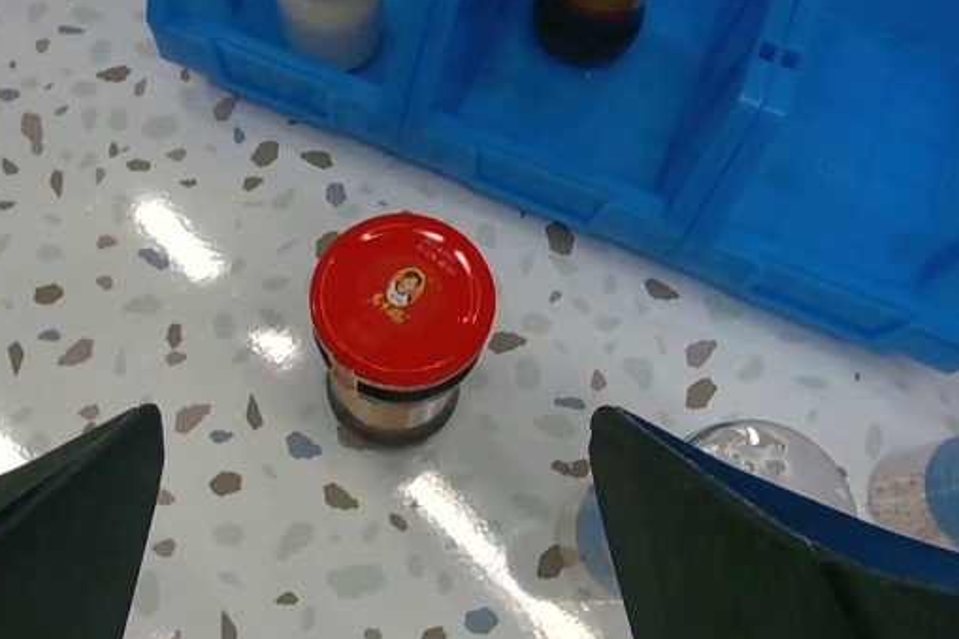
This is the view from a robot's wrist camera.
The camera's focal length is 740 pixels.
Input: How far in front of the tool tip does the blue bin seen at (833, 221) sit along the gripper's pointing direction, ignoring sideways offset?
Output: 9.4 in
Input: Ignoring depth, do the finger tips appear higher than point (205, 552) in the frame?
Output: yes
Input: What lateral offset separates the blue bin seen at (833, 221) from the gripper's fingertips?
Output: 10.2 in right
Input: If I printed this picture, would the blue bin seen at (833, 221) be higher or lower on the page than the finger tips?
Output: higher
